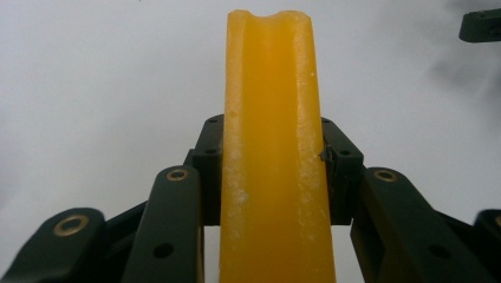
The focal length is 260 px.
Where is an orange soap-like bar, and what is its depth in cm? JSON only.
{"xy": [275, 221], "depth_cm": 7.3}
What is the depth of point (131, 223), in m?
0.072
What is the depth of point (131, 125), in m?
0.194
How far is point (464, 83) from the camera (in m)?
0.229
